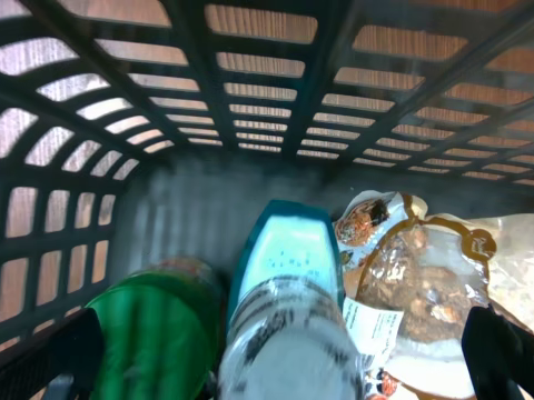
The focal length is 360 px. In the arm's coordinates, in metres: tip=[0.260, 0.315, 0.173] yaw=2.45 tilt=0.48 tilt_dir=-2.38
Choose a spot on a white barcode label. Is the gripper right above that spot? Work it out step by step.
White barcode label: pixel (374, 323)
Where the gripper would land: (280, 328)
Gap right in the picture ≈ 0.065 m
Gap up in the picture ≈ -0.041 m
Picture right, in the arm's axes = (cos(yaw), sin(yaw)) = (cos(2.45), sin(2.45)) = (-0.770, 0.638)
Picture up, in the arm's axes = (-sin(yaw), cos(yaw)) = (-0.638, -0.770)
Move = gap right × picture right + gap up × picture up = 0.065 × (-0.770, 0.638) + (-0.041) × (-0.638, -0.770) = (-0.024, 0.073) m
New position = tip + move = (0.260, 0.315) + (-0.024, 0.073) = (0.236, 0.388) m
Distance to move = √((-0.024)² + 0.073²) = 0.077 m
Lined up (within 0.02 m)? 0.077 ≥ 0.02, so no
